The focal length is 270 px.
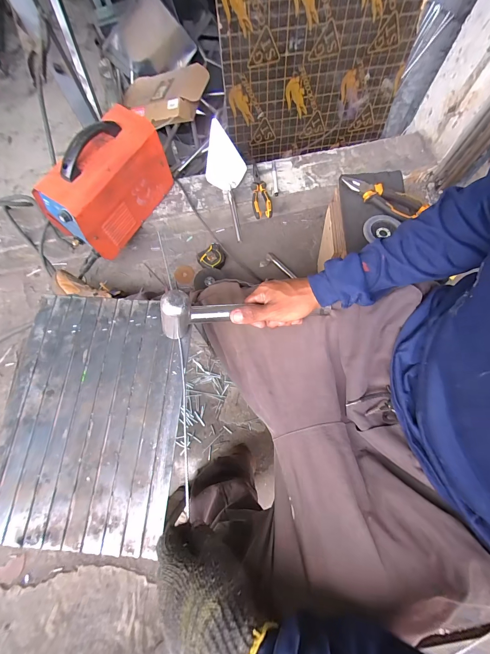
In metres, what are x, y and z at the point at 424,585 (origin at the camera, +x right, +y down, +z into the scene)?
(0.178, 0.256, 0.270)

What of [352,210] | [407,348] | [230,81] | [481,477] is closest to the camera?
[481,477]

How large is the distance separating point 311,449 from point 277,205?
30.63 inches

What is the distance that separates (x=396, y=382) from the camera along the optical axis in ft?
1.137

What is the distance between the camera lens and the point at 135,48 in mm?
1145

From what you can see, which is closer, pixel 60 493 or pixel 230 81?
pixel 60 493

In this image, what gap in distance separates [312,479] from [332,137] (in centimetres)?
106.6

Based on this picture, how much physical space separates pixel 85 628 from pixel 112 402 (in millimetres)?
659

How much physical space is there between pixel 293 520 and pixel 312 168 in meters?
0.945

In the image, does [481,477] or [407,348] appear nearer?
[481,477]

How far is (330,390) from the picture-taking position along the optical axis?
38.8 centimetres

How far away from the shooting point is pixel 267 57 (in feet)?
2.409

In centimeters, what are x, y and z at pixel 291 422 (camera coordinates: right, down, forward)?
(6.3, 13.1, 37.5)

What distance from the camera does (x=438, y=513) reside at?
29.8 centimetres

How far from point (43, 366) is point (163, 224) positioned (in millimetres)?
584

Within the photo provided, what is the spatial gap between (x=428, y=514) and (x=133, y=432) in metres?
0.374

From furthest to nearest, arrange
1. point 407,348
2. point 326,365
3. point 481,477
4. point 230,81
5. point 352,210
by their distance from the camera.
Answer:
point 230,81 → point 352,210 → point 326,365 → point 407,348 → point 481,477

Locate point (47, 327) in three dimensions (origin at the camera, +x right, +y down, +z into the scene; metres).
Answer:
(-0.312, 0.001, 0.431)

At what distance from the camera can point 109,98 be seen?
1410 millimetres

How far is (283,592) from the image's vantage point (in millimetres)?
267

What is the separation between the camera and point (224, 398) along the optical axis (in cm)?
76.7

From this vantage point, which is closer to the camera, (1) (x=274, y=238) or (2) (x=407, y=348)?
(2) (x=407, y=348)

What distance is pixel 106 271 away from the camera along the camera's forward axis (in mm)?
891
